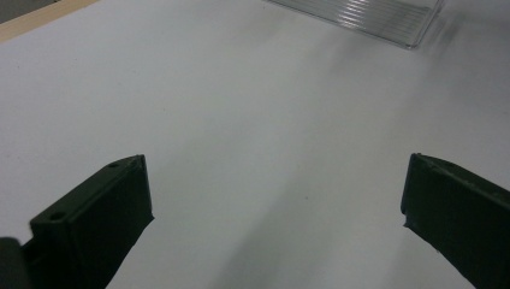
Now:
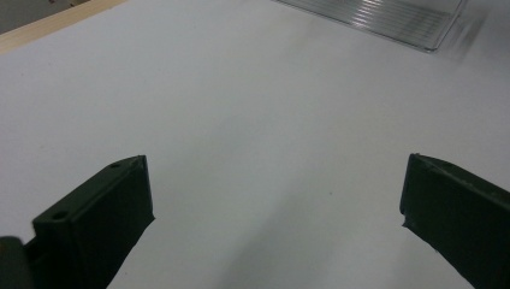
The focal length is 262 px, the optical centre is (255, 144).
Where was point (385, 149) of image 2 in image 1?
[363, 151]
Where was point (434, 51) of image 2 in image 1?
[415, 47]
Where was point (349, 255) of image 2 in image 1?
[324, 262]
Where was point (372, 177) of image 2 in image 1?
[349, 180]
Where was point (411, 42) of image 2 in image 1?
[393, 39]
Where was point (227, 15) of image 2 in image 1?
[206, 12]
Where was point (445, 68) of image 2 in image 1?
[426, 65]
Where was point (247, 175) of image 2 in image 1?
[221, 180]
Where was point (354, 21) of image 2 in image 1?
[336, 17]
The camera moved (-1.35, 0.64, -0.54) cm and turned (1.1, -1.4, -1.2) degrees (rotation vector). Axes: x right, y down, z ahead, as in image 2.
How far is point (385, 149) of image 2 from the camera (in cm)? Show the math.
Same point in image 1: (363, 151)
Lens distortion: small
Corrected for the turn = (363, 151) rotated by (-1.1, 1.4, 1.2) degrees = (370, 158)
Parallax in x = 370 − 385 = -15 px
Pixels from centre = 370 − 255 = 115 px
Depth = (focal length × move right − pixels from centre × move ahead) ÷ parallax = (262 × (-1.35) − 115 × (-0.54)) ÷ (-15) = (-353.7 − (-62.1)) ÷ (-15) = -291.6 ÷ (-15) = 19.4 cm
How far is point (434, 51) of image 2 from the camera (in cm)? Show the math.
Same point in image 1: (415, 47)
Lens distortion: small
Corrected for the turn = (415, 47) rotated by (-1.1, 1.4, 1.2) degrees = (425, 55)
Parallax in x = 425 − 434 = -9 px, too small to triangulate
Estimated depth ≈ 28.5 cm
